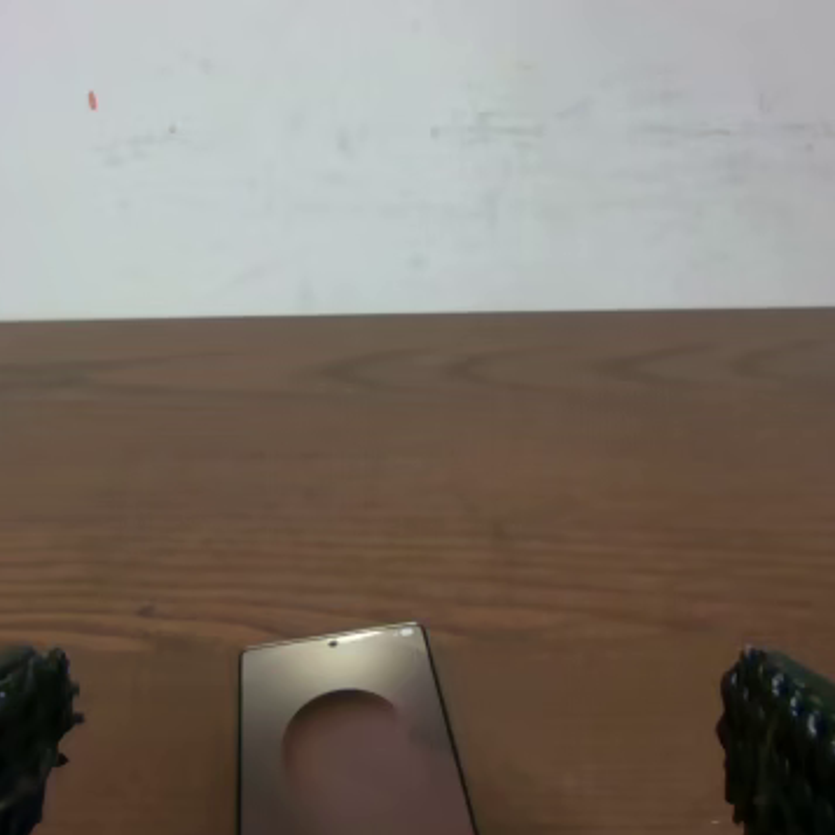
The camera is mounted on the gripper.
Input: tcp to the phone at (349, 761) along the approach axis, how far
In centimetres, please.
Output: 11.9 cm
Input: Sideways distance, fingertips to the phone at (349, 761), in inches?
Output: left: 0.7 in
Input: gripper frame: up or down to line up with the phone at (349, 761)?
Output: down
